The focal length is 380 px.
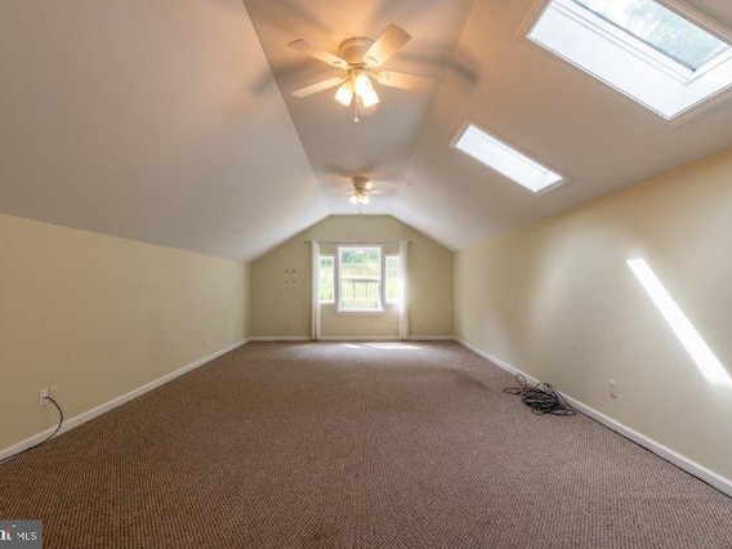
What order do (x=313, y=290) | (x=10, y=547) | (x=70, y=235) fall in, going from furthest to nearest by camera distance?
(x=313, y=290) → (x=70, y=235) → (x=10, y=547)

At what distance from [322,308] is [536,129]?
224 inches

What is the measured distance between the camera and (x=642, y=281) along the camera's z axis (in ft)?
8.43

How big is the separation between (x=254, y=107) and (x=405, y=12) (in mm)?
1371

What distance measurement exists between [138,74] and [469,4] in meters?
1.82

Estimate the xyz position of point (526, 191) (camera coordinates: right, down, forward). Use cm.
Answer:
(152, -79, 362)

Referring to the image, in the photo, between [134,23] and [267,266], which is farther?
[267,266]

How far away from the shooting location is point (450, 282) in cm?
770

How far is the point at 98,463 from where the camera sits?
89.9 inches

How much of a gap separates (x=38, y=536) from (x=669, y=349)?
336 centimetres

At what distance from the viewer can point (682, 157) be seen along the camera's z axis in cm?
219

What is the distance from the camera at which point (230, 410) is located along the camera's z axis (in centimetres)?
332

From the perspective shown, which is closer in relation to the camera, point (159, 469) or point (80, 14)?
point (80, 14)

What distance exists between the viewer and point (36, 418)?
2.54 metres

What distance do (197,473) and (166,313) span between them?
2.61 m

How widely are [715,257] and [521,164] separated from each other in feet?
6.28

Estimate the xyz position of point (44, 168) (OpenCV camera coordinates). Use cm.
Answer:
(-186, -61, 220)

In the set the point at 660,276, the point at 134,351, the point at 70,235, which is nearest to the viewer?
the point at 660,276

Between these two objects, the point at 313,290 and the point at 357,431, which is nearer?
the point at 357,431

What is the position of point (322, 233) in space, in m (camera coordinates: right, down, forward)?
(-0.87, -0.82, 7.68)

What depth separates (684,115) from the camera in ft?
6.16

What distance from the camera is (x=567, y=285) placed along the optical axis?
3.51 meters

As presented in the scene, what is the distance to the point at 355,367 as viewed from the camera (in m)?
5.07
